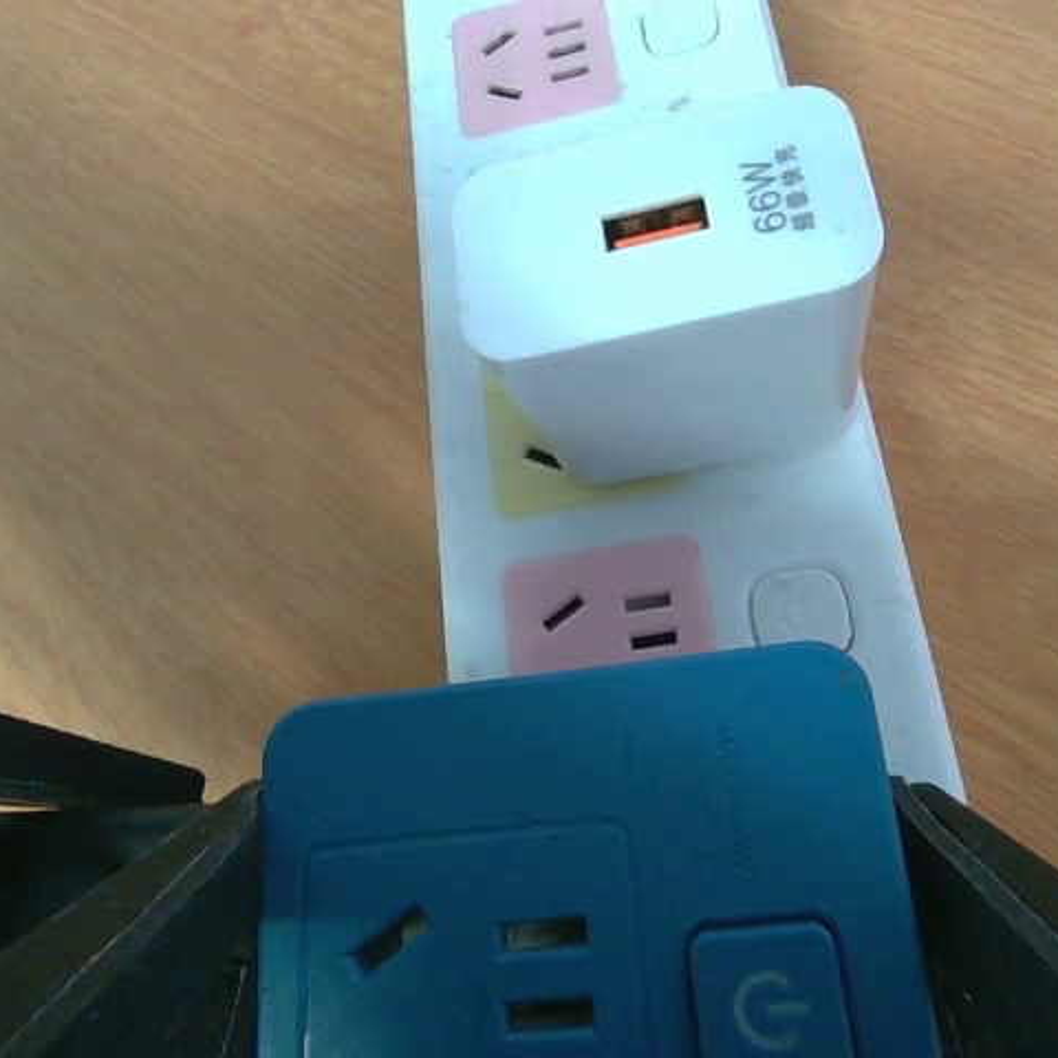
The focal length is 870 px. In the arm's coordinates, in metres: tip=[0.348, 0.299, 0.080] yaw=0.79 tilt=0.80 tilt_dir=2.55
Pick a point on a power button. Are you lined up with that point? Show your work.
Power button: at (765, 981)
Going straight down, the gripper lands at: (592, 829)
Gap right in the picture ≈ 0.018 m
Gap up in the picture ≈ -0.011 m
Picture right, in the arm's axes = (cos(yaw), sin(yaw)) = (cos(0.79), sin(0.79)) = (0.704, 0.710)
Picture up, in the arm's axes = (-sin(yaw), cos(yaw)) = (-0.710, 0.704)
Move = gap right × picture right + gap up × picture up = 0.018 × (0.704, 0.710) + (-0.011) × (-0.710, 0.704) = (0.020, 0.005) m
New position = tip + move = (0.348, 0.299) + (0.020, 0.005) = (0.368, 0.304) m
Distance to move = √(0.020² + 0.005²) = 0.021 m
Lined up (within 0.02 m)? 0.021 ≥ 0.02, so no
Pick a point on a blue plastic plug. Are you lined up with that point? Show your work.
Blue plastic plug: at (624, 858)
Going straight down, the gripper lands at: (592, 829)
Gap right in the picture ≈ 0.006 m
Gap up in the picture ≈ -0.002 m
Picture right, in the arm's axes = (cos(yaw), sin(yaw)) = (cos(0.79), sin(0.79)) = (0.704, 0.710)
Picture up, in the arm's axes = (-sin(yaw), cos(yaw)) = (-0.710, 0.704)
Move = gap right × picture right + gap up × picture up = 0.006 × (0.704, 0.710) + (-0.002) × (-0.710, 0.704) = (0.006, 0.003) m
New position = tip + move = (0.348, 0.299) + (0.006, 0.003) = (0.354, 0.302) m
Distance to move = √(0.006² + 0.003²) = 0.007 m
Lined up (within 0.02 m)? 0.007 < 0.02, so yes
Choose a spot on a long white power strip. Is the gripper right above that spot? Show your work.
Long white power strip: at (776, 549)
Going straight down, the gripper lands at: (592, 829)
Gap right in the picture ≈ 0.023 m
Gap up in the picture ≈ 0.042 m
Picture right, in the arm's axes = (cos(yaw), sin(yaw)) = (cos(0.79), sin(0.79)) = (0.704, 0.710)
Picture up, in the arm's axes = (-sin(yaw), cos(yaw)) = (-0.710, 0.704)
Move = gap right × picture right + gap up × picture up = 0.023 × (0.704, 0.710) + 0.042 × (-0.710, 0.704) = (-0.014, 0.046) m
New position = tip + move = (0.348, 0.299) + (-0.014, 0.046) = (0.334, 0.345) m
Distance to move = √((-0.014)² + 0.046²) = 0.048 m
Lined up (within 0.02 m)? 0.048 ≥ 0.02, so no
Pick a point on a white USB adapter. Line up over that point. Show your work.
White USB adapter: at (668, 274)
Going straight down, the gripper lands at: (592, 829)
Gap right in the picture ≈ 0.011 m
Gap up in the picture ≈ 0.060 m
Picture right, in the arm's axes = (cos(yaw), sin(yaw)) = (cos(0.79), sin(0.79)) = (0.704, 0.710)
Picture up, in the arm's axes = (-sin(yaw), cos(yaw)) = (-0.710, 0.704)
Move = gap right × picture right + gap up × picture up = 0.011 × (0.704, 0.710) + 0.060 × (-0.710, 0.704) = (-0.035, 0.050) m
New position = tip + move = (0.348, 0.299) + (-0.035, 0.050) = (0.313, 0.349) m
Distance to move = √((-0.035)² + 0.050²) = 0.061 m
Lined up before moving (within 0.02 m)? 0.061 ≥ 0.02, so no
